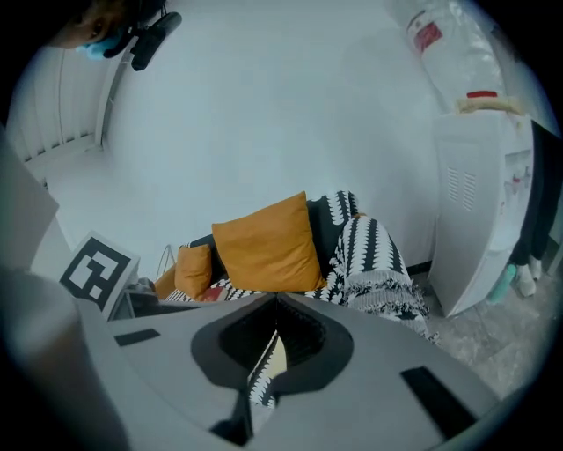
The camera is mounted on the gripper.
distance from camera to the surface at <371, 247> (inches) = 12
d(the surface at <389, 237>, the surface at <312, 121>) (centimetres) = 48
